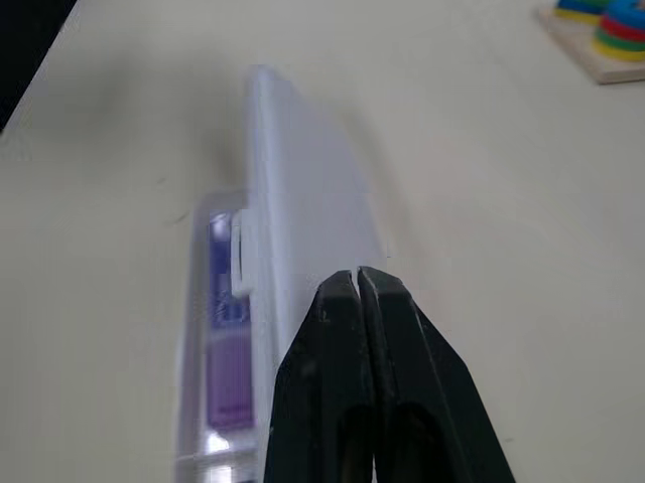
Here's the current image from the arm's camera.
(1) Report the depth value at pixel x=63, y=21. I need it in cm.
Solution: 39.1
(2) distance camera pixel x=472, y=414
I need it in cm.
Solution: 5.7
(3) What depth would a depth sensor at the camera report for pixel x=364, y=333, in cm?
Solution: 7.0
(4) Tell me the distance between pixel x=364, y=333 and pixel x=217, y=244. I need it in cm.
Solution: 15.9
